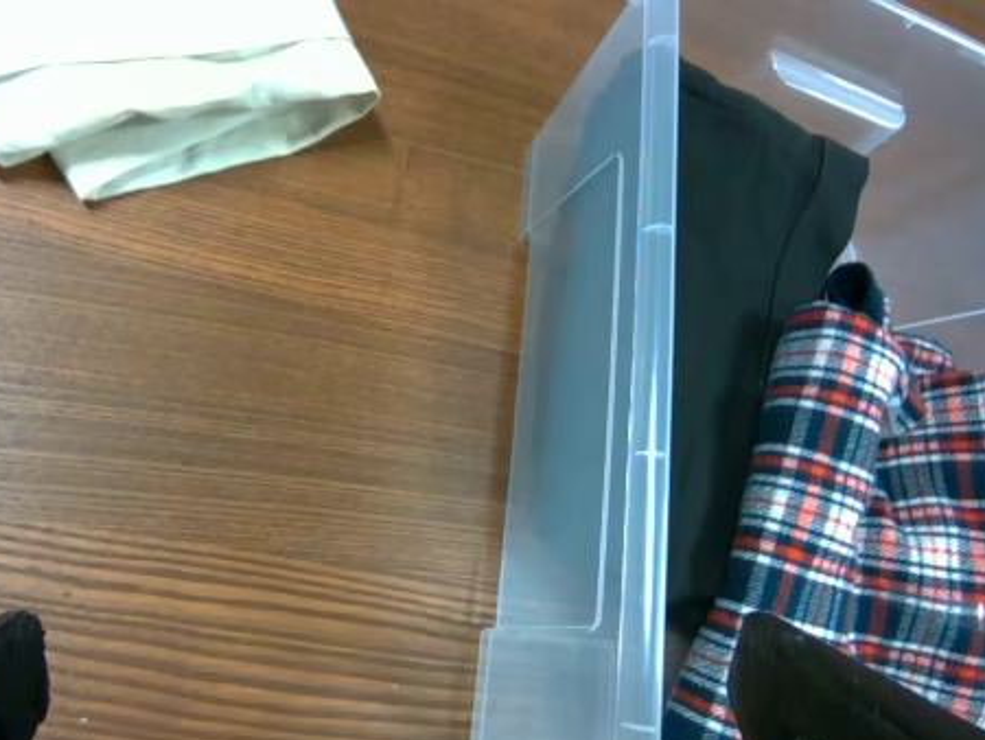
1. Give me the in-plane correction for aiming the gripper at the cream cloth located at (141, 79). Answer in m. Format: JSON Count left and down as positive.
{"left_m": 0.106, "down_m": -0.061}
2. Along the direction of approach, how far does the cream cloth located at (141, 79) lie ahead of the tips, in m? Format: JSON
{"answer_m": 0.251}
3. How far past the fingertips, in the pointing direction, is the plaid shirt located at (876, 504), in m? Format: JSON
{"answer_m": 0.215}
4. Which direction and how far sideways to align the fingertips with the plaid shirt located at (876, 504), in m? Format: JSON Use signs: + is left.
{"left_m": -0.235}
